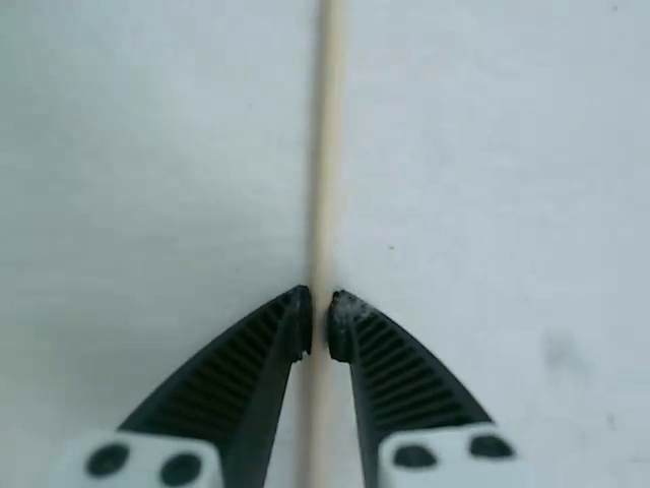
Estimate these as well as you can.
Say whether the chopstick @ 328,153 sits closer to the lens than pixel 605,361 does. Reply YES or NO.
YES
What's the distance from my viewpoint to pixel 37,146?
approx. 0.125m
How far is pixel 608,320 from where the picture was taken?
approx. 0.152m
Quick one: depth of pixel 84,163?
approx. 0.127m
Estimate, in the real 3D scene, the distance from the chopstick @ 328,153 to pixel 608,320.
approx. 0.108m
What is the distance between the camera and pixel 51,280?
approx. 0.133m
